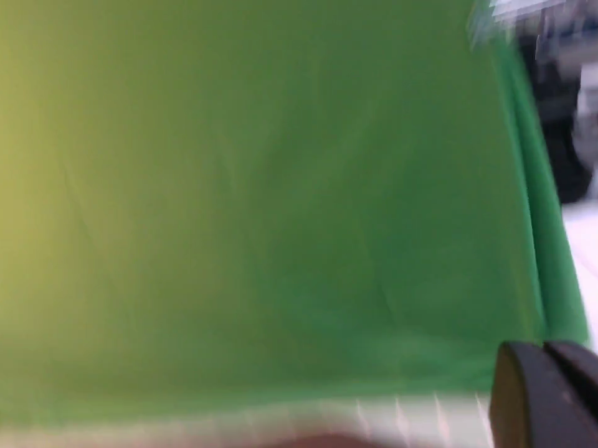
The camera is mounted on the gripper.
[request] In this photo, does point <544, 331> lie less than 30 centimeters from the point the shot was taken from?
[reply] no
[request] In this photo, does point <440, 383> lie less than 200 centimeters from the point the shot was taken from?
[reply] yes
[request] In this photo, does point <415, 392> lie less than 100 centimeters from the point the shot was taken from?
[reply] yes
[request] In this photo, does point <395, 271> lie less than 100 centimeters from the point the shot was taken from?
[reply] yes
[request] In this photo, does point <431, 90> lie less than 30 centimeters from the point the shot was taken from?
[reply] no
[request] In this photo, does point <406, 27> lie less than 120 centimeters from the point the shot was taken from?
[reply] yes
